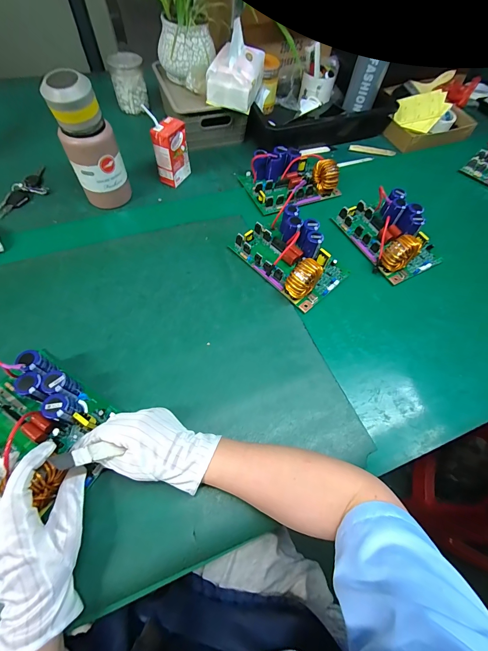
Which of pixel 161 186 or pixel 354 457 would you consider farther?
pixel 161 186

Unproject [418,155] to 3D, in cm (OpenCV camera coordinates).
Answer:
(44.1, -43.0, 73.1)

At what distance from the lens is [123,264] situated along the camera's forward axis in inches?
20.34

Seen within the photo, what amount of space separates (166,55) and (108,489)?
849 millimetres

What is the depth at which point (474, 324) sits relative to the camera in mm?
500

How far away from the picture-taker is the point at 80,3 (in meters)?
0.760

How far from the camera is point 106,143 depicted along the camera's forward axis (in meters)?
0.509

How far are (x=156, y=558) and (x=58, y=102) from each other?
2.094 feet

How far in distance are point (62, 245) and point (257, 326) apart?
39.1 cm

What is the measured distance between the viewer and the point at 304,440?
39.0cm

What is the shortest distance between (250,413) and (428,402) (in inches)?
10.62

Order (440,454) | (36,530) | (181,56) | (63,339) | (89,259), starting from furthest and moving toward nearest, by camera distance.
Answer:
(440,454)
(181,56)
(89,259)
(63,339)
(36,530)

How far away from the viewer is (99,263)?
1.704 ft

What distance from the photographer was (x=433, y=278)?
21.25 inches

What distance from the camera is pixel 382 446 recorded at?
0.394 metres

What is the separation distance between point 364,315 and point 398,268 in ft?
0.383

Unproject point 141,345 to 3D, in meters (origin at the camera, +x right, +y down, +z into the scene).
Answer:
(-0.159, 0.031, 0.450)

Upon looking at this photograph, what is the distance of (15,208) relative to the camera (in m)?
0.571

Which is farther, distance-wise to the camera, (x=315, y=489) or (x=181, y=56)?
(x=181, y=56)

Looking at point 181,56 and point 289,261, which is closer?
point 289,261

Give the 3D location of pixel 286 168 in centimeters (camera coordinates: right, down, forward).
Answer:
(9.3, -34.6, 63.6)

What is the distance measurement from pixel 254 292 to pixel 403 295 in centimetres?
27.1

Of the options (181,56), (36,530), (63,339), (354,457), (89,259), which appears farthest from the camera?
(181,56)
